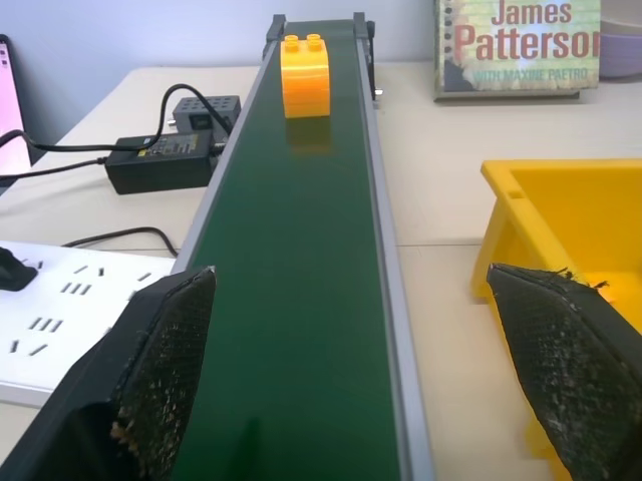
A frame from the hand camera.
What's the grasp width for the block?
roughly 3.2 centimeters
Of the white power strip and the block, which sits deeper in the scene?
the block
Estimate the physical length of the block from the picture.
roughly 5.5 centimeters
